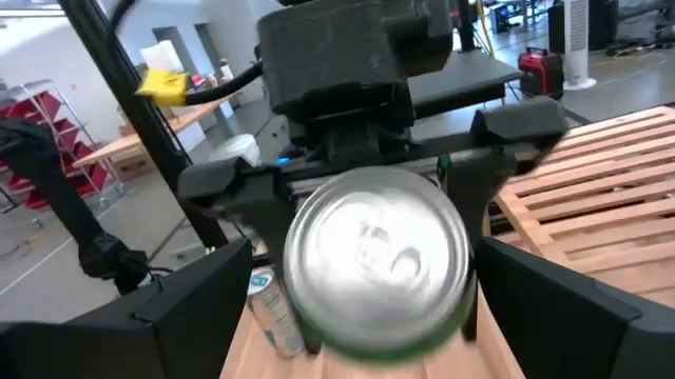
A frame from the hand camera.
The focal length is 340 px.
Operator: What is the Euclidean distance between the spot at pixel <572, 181> and the spot at pixel <114, 251> (metres)?
Robot: 0.775
Operator: depth of the can near <381, 262>
Report lengths in metres.
Robot: 0.097
Operator: How far from the camera would you say the spot at pixel <477, 42> is (metres)?
Robot: 1.237
